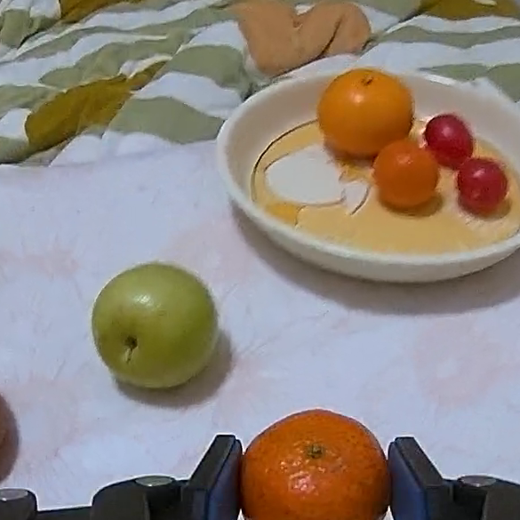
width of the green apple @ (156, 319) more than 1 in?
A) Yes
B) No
A
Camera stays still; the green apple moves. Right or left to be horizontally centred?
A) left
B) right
B
